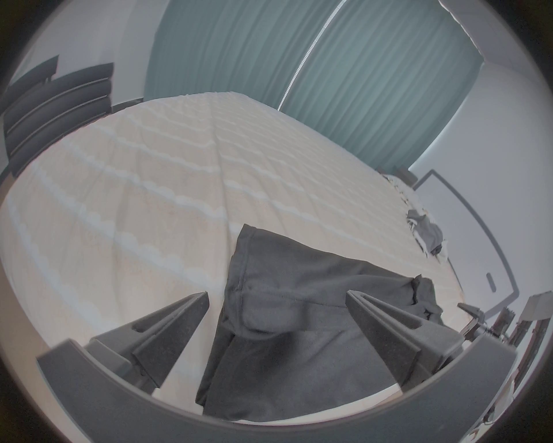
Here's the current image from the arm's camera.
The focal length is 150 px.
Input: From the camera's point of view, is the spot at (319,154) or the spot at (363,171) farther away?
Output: the spot at (363,171)
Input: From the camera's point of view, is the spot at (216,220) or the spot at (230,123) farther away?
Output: the spot at (230,123)
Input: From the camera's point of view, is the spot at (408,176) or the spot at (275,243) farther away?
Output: the spot at (408,176)
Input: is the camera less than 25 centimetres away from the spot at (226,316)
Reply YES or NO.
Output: YES
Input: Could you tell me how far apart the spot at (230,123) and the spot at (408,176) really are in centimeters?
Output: 199 centimetres
